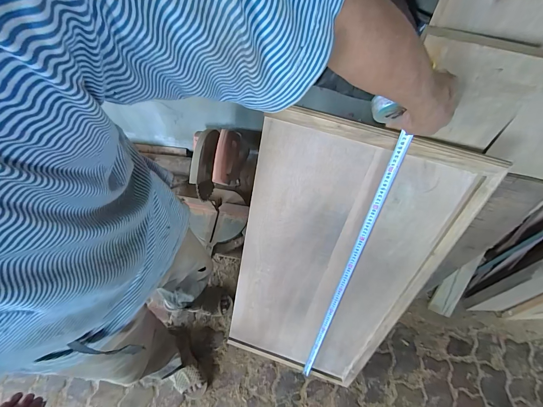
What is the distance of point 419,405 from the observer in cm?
109.6

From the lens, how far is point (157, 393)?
1.094 meters

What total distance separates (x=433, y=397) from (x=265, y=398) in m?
0.626

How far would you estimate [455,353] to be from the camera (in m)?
1.186

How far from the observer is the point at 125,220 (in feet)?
1.077

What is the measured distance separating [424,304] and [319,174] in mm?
924

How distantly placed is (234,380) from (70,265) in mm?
1056

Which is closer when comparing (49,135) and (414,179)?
(49,135)

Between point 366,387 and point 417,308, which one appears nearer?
point 366,387

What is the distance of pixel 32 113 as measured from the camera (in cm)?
15.8

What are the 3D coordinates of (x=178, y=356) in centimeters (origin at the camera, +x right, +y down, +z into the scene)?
(-30.9, 50.8, 98.6)

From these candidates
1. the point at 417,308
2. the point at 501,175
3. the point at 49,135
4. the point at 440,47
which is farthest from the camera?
the point at 417,308

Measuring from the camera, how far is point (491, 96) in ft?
1.661

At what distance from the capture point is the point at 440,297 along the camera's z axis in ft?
3.870

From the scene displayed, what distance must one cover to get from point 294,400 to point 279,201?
0.814m

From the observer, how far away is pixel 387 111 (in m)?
0.498

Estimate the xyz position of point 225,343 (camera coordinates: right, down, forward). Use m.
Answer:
(-0.181, 0.552, 1.169)

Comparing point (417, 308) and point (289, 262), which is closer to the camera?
point (289, 262)

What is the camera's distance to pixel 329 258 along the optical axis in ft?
2.664

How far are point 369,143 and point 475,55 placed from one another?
0.714 ft

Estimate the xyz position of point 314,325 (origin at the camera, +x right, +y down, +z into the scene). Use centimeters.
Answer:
(14.1, 39.9, 96.7)

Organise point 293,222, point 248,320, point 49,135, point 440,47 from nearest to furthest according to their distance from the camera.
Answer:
point 49,135, point 440,47, point 293,222, point 248,320

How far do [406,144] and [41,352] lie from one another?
653mm
